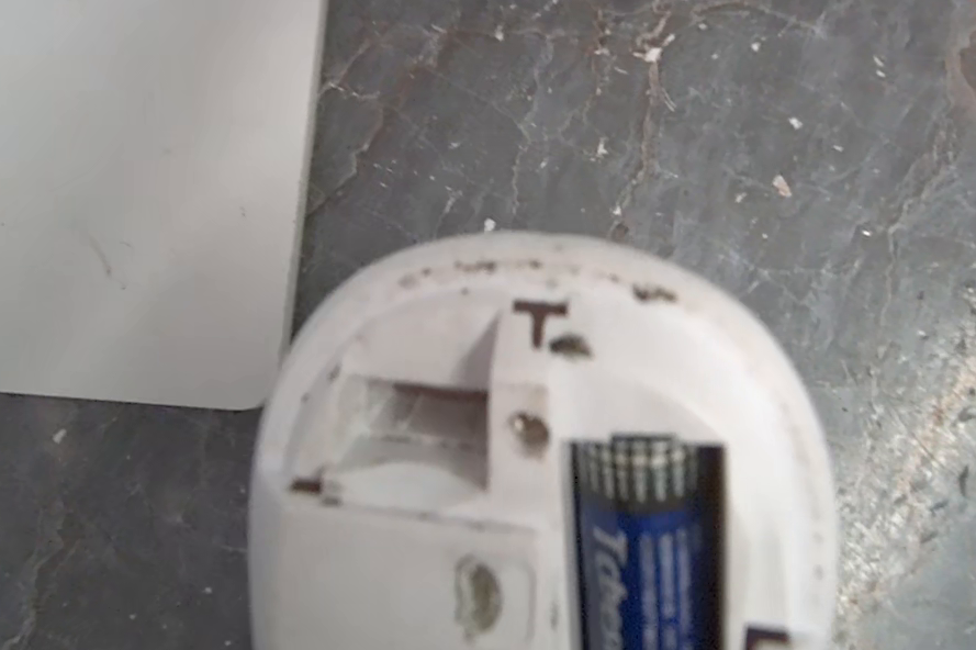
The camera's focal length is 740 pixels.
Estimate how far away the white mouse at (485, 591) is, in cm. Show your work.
Real size: about 5.8 cm
Opposite edges: (249, 591), (837, 591)
Apparent size = 837 - 249 = 588 px
Depth = focal length * real size / apparent size = 740 * 5.8 / 588 = 7.3 cm
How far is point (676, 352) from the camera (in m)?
0.068
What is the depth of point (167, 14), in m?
0.222
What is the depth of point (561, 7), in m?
0.230
